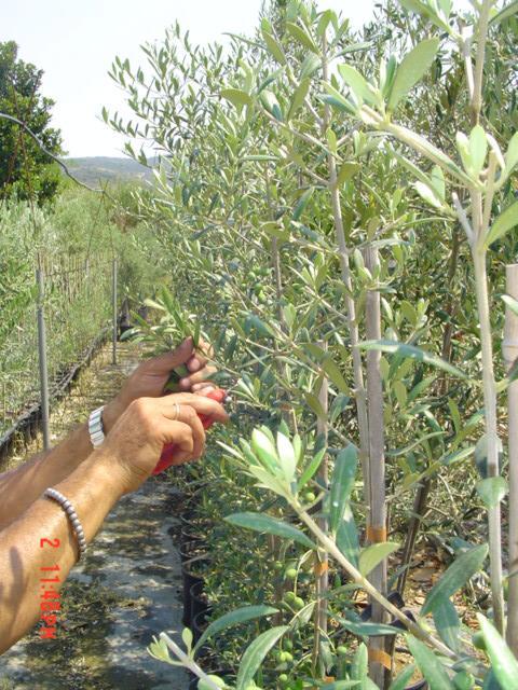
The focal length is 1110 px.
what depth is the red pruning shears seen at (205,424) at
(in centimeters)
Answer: approx. 154.2 cm
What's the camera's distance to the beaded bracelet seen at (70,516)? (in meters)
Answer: approx. 1.374 m
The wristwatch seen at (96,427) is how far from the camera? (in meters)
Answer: approx. 1.650 m
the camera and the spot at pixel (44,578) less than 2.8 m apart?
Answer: yep
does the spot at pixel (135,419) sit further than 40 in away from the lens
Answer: yep
